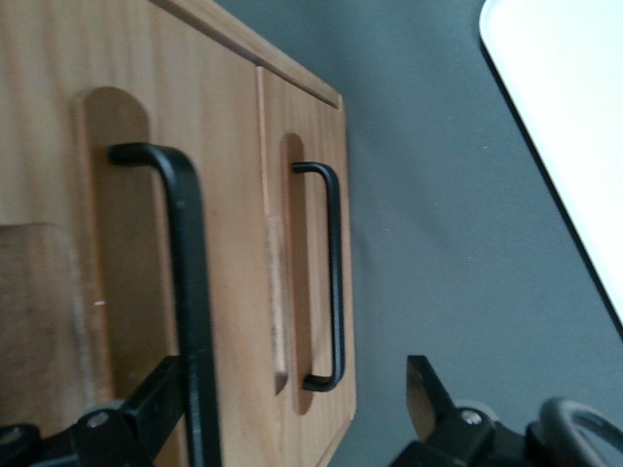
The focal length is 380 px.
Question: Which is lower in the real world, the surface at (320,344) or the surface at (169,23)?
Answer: surface at (320,344)

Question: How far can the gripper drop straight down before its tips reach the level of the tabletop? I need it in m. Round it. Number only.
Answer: 0.24

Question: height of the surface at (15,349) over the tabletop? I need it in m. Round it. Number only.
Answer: 0.32

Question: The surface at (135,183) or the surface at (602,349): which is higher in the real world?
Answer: surface at (135,183)

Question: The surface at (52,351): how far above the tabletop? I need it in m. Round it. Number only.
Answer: 0.31

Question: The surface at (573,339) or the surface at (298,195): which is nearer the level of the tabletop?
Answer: surface at (573,339)

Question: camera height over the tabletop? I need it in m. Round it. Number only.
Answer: 0.37

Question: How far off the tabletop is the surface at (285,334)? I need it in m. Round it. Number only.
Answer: 0.16

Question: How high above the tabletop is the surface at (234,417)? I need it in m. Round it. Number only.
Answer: 0.22

